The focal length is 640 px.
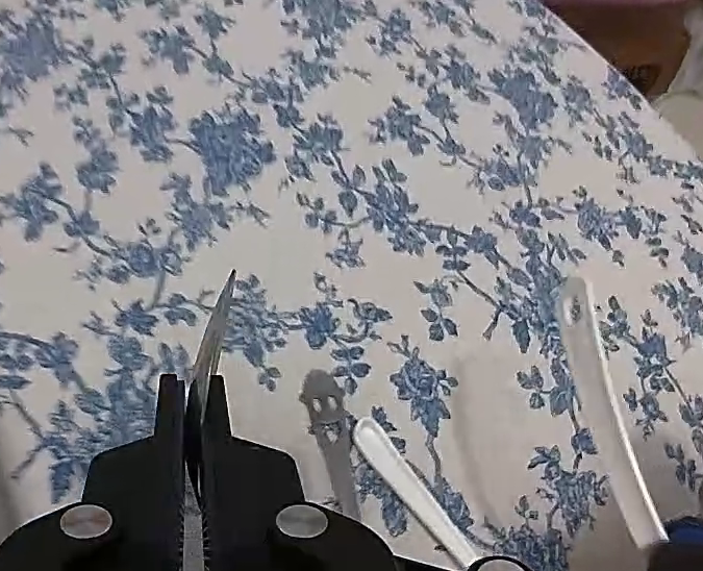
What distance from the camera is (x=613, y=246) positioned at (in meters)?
0.383

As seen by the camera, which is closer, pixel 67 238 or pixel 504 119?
pixel 67 238

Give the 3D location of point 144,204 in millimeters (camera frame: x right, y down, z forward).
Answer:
(-110, -43, 328)

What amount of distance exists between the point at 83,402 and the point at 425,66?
339 millimetres

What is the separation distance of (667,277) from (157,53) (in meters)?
0.373

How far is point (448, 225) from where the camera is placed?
0.363m

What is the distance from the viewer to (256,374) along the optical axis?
286 millimetres

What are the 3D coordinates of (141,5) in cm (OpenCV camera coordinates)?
(-15.6, -21.8, 44.3)

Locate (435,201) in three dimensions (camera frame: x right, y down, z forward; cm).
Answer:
(5.0, -4.8, 37.2)

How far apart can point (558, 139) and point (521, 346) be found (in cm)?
18.3

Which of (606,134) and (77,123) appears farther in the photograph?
(606,134)

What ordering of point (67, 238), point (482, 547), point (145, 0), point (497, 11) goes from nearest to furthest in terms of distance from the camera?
point (482, 547), point (67, 238), point (145, 0), point (497, 11)

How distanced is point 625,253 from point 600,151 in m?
0.094

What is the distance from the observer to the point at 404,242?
349mm

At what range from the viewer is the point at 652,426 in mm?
312

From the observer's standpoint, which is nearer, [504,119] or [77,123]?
[77,123]

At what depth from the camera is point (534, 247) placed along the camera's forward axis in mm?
367

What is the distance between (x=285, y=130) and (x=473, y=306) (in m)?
0.156

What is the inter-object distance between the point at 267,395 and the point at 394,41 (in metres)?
0.309

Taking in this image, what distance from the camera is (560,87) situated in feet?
1.570

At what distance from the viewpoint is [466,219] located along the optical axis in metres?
0.368

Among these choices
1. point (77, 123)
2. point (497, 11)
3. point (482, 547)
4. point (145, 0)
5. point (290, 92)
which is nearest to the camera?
point (482, 547)

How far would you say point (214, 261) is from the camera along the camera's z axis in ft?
1.037
